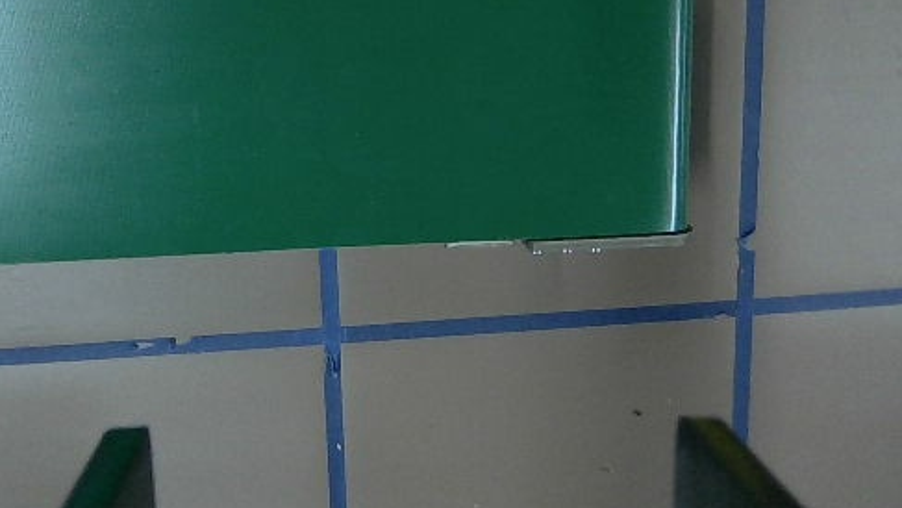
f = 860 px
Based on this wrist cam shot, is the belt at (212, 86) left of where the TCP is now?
yes
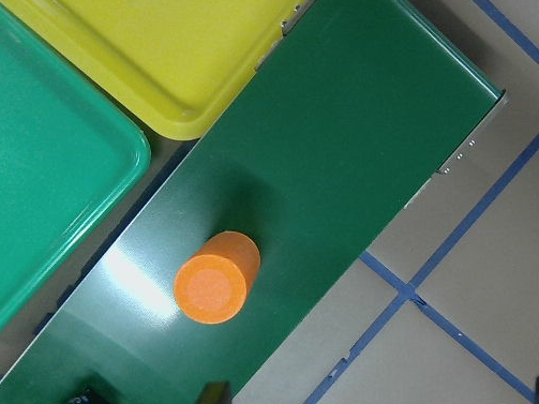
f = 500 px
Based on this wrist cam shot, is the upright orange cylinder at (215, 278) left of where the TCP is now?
yes
